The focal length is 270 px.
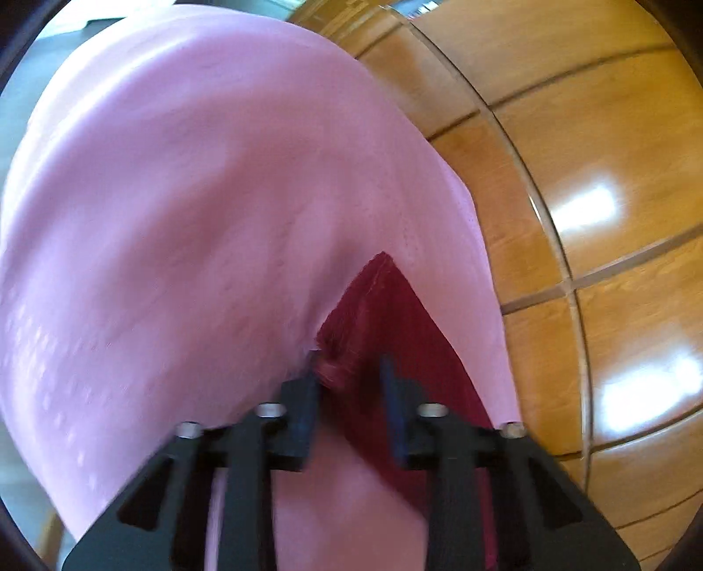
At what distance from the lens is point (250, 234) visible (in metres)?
0.112

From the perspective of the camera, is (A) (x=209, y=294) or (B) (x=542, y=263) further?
(B) (x=542, y=263)

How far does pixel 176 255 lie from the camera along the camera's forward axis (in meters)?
0.086

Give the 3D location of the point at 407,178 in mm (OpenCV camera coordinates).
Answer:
(60, -121, 262)

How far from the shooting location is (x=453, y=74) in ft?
1.330

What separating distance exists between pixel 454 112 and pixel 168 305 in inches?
22.98

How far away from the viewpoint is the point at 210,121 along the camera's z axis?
10.2cm

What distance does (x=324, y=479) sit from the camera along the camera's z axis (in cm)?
10.4

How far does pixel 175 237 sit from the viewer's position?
86 mm

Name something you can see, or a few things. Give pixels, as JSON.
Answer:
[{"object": "dark red garment", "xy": [387, 316]}]

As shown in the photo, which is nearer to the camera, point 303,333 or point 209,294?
point 209,294

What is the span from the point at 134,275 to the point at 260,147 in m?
0.092

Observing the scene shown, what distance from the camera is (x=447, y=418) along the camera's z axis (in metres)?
0.073

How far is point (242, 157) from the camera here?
0.114m

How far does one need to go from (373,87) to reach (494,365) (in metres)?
0.400

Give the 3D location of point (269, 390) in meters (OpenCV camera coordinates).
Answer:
(-0.033, 0.039, 0.102)

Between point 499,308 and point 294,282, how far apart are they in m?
0.434

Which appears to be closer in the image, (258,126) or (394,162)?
(258,126)
